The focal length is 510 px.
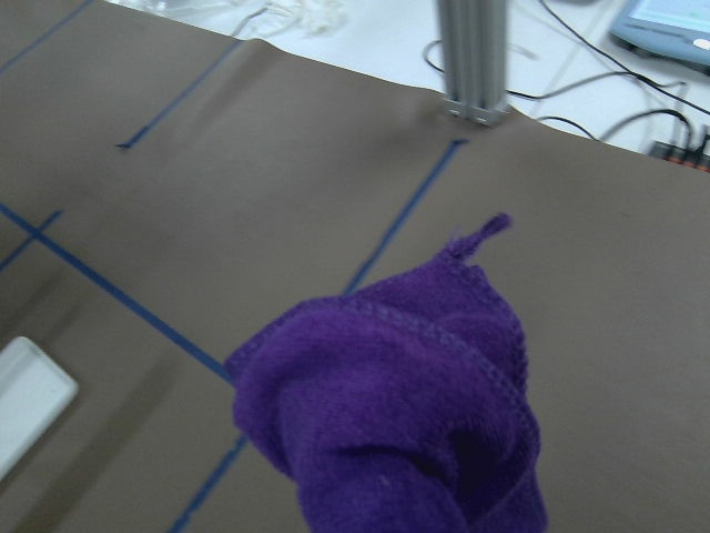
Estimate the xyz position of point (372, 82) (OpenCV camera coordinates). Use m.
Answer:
(0.020, -0.233, 0.656)

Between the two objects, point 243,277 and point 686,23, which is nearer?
point 243,277

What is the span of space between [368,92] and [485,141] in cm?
17.2

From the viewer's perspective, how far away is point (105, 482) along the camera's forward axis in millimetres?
441

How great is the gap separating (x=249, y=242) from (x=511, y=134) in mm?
309

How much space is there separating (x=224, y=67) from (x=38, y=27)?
1.550 ft

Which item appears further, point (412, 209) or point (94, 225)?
point (94, 225)

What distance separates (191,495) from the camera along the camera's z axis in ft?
1.378

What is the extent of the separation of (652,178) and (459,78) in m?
0.214

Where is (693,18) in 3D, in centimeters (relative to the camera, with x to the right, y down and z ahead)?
(47.1, -34.4, 71.1)

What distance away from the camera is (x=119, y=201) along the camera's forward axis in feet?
2.081

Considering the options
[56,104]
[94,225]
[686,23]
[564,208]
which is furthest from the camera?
[56,104]

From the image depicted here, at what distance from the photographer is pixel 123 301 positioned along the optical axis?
21.51 inches

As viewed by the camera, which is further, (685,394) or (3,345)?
(3,345)

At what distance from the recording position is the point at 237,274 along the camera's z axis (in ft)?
1.754

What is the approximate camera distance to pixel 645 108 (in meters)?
0.661

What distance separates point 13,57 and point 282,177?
25.86 inches

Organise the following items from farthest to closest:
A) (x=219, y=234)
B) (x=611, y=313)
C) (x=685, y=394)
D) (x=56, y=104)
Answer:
(x=56, y=104) > (x=219, y=234) > (x=611, y=313) > (x=685, y=394)

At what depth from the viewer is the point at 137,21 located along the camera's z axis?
0.876 meters

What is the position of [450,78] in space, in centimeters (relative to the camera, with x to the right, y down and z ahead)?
(10.0, -19.8, 54.4)

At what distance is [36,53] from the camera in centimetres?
89.0

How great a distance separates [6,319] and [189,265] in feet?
0.712

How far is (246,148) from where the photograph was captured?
2.096ft
